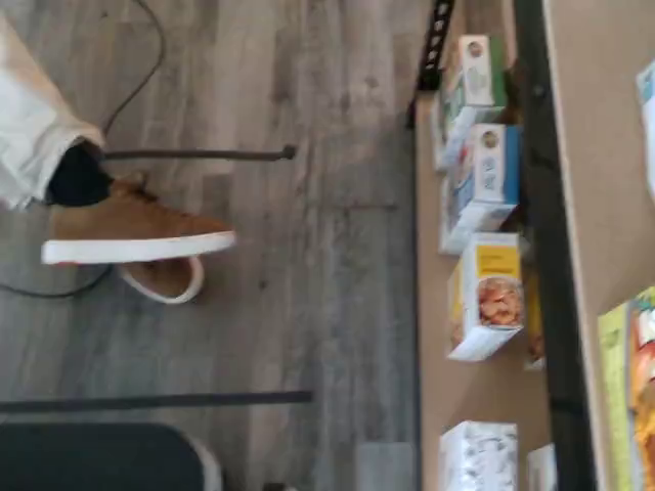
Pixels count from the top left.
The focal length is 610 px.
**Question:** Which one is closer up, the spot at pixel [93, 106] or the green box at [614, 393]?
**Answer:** It's the green box at [614, 393].

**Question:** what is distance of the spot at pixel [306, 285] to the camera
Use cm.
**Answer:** About 111.1 cm from the camera.

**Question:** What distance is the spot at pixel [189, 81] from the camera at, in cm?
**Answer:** Depth: 128.5 cm.

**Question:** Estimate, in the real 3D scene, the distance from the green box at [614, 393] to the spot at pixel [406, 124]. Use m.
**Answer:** ~0.990 m

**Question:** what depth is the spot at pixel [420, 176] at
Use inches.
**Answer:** Estimated at 43.8 in.

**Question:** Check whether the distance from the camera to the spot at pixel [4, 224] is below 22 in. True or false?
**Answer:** false

